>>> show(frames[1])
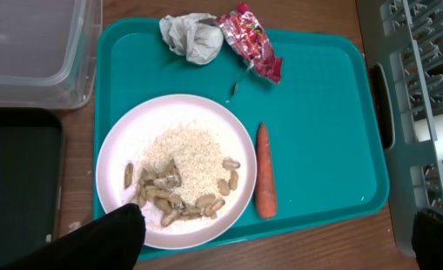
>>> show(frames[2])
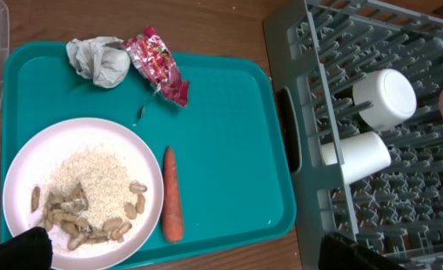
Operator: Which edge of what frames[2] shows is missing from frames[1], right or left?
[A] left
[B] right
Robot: [B] right
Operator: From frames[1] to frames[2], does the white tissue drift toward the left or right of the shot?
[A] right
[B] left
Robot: [B] left
